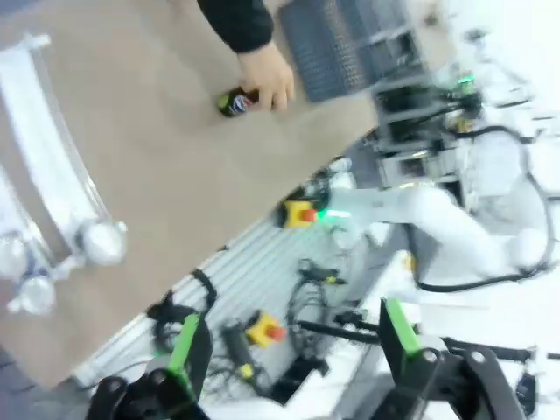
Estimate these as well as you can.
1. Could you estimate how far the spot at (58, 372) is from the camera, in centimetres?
It's about 39.4 centimetres away.
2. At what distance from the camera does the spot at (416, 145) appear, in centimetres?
I'd say 280.7 centimetres.
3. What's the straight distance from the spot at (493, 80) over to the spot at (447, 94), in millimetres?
I get 3299 millimetres.
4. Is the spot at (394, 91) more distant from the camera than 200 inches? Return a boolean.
False
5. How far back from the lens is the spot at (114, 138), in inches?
Depth: 18.4 inches.
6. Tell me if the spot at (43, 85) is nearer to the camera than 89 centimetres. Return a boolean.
True
